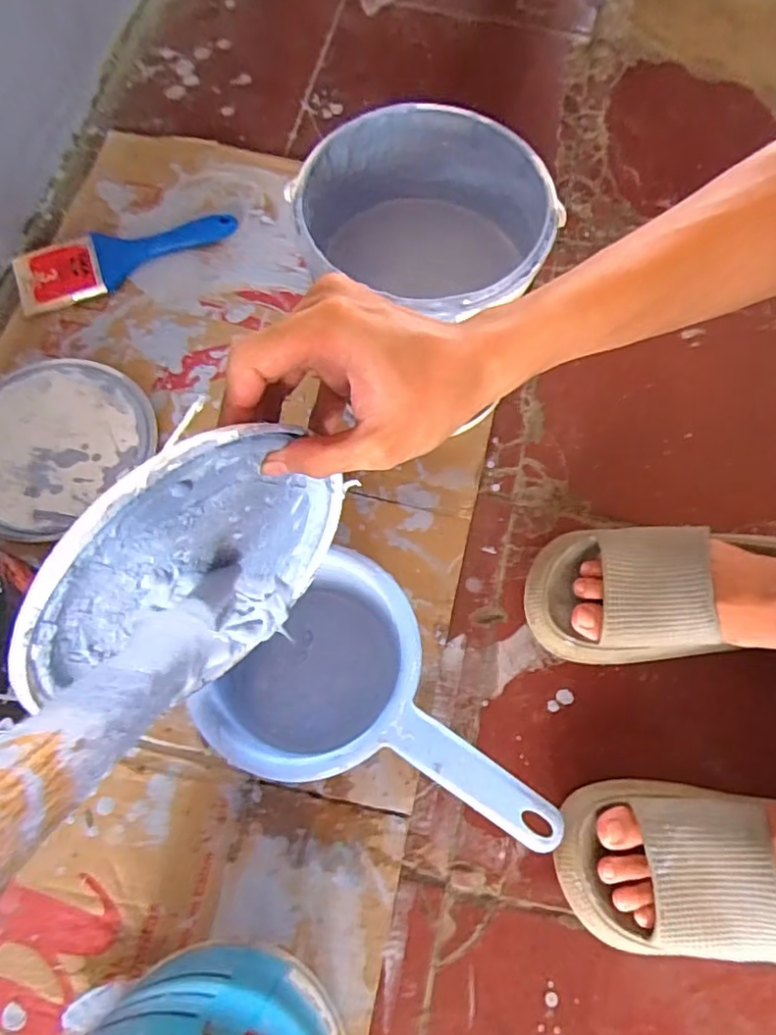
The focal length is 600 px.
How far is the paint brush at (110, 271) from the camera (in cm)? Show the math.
Edges: (17, 288), (238, 225)
Physical size parallel to the image plane ~ 23.1 cm
Apparent size = sqrt((238 - 17)**2 + (288 - 225)**2) = 230 px
Depth = focal length * physical size / apparent size = 600 * 23.1 / 230 = 60.3 cm
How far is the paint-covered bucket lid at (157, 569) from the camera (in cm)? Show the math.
Edges: (34, 713), (330, 477)
Physical size parallel to the image plane ~ 18.3 cm
Apparent size = sqrt((330 - 34)**2 + (713 - 477)**2) = 379 px
Depth = focal length * physical size / apparent size = 600 * 18.3 / 379 = 29.0 cm
